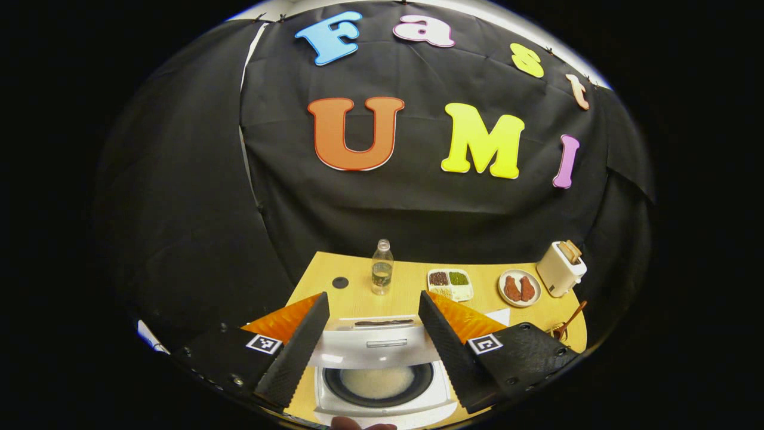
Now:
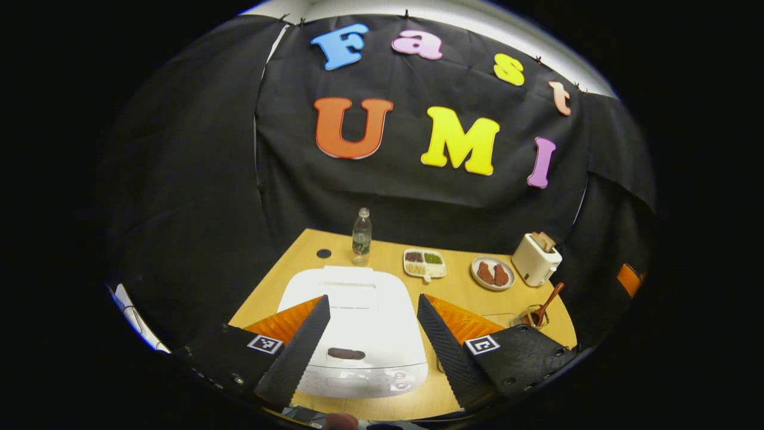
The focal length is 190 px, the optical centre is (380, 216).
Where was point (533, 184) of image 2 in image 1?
[558, 186]
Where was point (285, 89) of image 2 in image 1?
[271, 94]
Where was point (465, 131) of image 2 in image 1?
[489, 130]
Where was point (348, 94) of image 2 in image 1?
[347, 93]
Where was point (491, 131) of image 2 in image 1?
[516, 129]
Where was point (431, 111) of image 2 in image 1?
[449, 108]
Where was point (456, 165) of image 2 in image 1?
[480, 169]
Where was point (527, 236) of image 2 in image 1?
[554, 245]
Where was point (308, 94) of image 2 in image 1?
[299, 96]
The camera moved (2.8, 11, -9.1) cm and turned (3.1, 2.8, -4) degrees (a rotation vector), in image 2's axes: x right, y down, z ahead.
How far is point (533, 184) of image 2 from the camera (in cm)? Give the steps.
In image 1: (558, 186)
Lens distortion: too large to triangulate
Estimated depth ≈ 68.5 cm
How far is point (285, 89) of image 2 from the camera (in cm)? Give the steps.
In image 1: (271, 94)
Lens distortion: too large to triangulate
Estimated depth ≈ 55.1 cm
